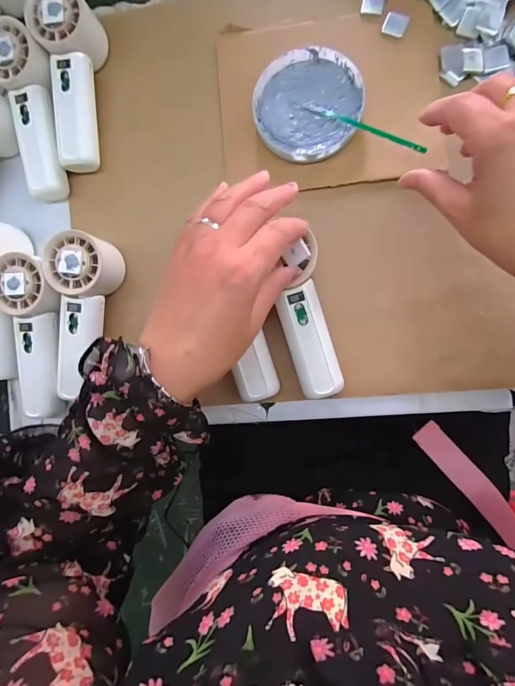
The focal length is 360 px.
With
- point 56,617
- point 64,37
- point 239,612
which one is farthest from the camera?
point 64,37

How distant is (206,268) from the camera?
22.5 centimetres

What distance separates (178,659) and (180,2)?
0.534 metres

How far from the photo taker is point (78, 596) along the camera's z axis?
0.242 m

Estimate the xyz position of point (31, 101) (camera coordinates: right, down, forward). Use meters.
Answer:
(-0.220, -0.235, 0.342)

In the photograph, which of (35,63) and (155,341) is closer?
(155,341)

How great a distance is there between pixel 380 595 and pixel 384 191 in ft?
1.009

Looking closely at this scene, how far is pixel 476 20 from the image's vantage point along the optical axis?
1.043ft

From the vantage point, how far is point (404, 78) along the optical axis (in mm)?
337

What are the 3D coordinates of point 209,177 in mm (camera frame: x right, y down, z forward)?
(-48, -166, 357)

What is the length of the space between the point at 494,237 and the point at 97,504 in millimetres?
313

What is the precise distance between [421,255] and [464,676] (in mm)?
290

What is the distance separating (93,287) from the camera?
329 millimetres

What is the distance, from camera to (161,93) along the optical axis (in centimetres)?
36.0

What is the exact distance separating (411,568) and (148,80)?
18.66 inches

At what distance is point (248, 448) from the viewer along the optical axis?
55.3 cm

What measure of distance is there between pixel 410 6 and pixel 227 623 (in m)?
0.507

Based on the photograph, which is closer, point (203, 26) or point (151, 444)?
point (151, 444)

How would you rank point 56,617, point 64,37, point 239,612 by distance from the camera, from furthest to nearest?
point 64,37 > point 56,617 > point 239,612

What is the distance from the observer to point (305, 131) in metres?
0.342

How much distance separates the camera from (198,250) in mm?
233

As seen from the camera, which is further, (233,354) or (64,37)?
(64,37)

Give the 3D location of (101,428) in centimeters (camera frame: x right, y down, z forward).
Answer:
(-9.8, 5.3, 23.1)
